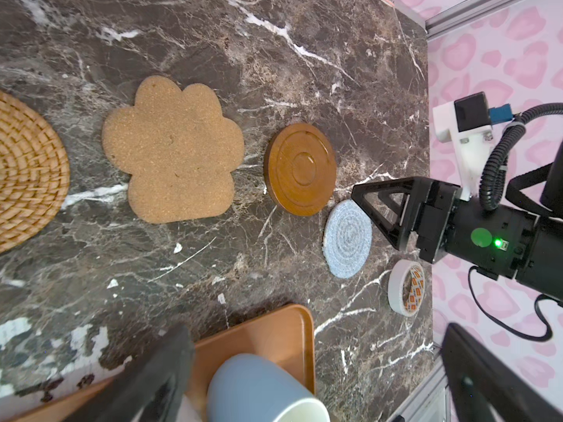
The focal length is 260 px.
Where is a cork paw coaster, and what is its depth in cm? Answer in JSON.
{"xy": [170, 139], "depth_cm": 23.3}
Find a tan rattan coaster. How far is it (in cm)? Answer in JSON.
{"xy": [9, 157], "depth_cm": 17.2}
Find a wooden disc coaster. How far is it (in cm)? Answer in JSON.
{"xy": [299, 157], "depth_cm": 32.8}
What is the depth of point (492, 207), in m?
0.211
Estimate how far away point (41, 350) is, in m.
0.185
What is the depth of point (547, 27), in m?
0.476
